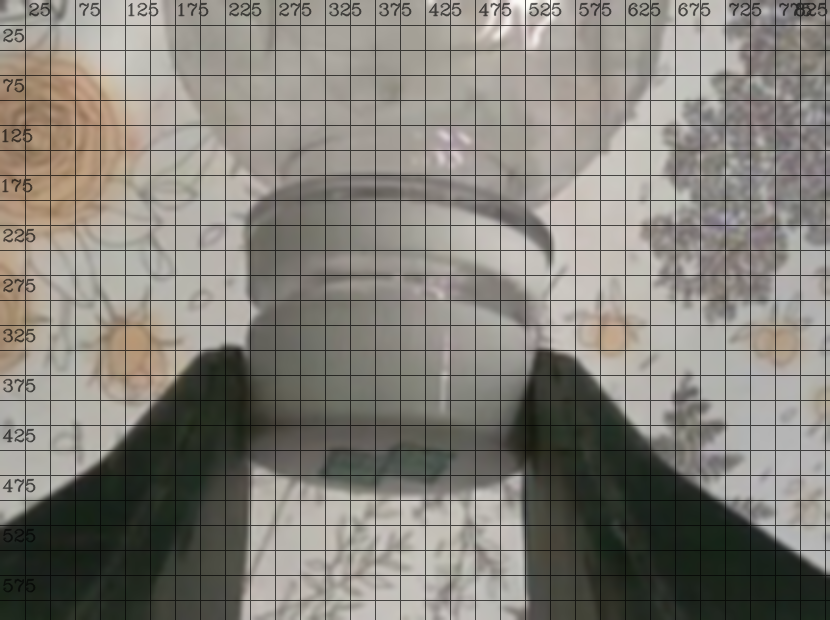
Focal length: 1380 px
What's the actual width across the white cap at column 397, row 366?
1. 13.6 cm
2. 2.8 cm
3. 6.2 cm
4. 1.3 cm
2
